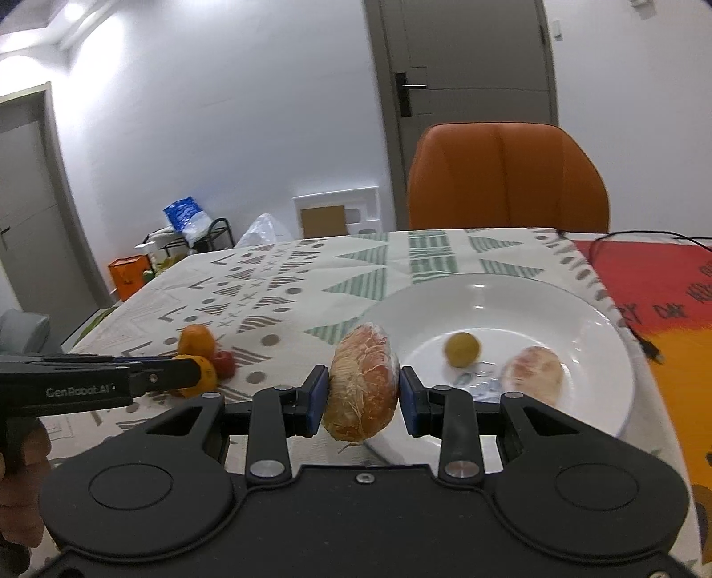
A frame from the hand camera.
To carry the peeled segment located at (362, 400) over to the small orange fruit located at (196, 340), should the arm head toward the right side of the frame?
no

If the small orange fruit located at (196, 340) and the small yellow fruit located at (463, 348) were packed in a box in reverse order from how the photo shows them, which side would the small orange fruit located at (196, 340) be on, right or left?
right

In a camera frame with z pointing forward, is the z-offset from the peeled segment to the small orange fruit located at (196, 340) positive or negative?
positive

